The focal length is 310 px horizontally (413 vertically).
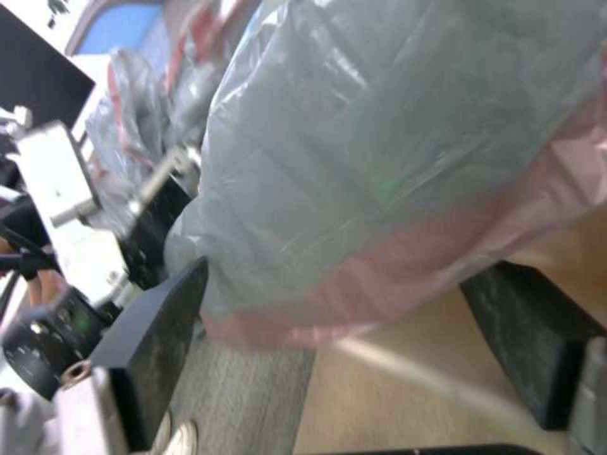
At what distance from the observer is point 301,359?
62.5 cm

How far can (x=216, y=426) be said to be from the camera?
720 mm

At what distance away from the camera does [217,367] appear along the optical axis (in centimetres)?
79.3

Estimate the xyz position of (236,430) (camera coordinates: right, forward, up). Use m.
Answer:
(-0.150, 0.673, -0.331)

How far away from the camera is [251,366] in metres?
0.713

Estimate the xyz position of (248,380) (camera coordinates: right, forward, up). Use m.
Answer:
(-0.128, 0.702, -0.259)

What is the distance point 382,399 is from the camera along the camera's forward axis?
1.661ft

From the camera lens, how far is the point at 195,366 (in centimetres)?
86.4

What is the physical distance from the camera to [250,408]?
66.4 centimetres

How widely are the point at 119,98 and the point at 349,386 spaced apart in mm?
821

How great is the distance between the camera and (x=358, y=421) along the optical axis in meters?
0.515

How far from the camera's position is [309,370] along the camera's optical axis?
0.605 meters

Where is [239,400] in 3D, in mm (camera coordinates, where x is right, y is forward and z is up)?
(-146, 695, -291)

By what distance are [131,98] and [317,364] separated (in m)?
0.766
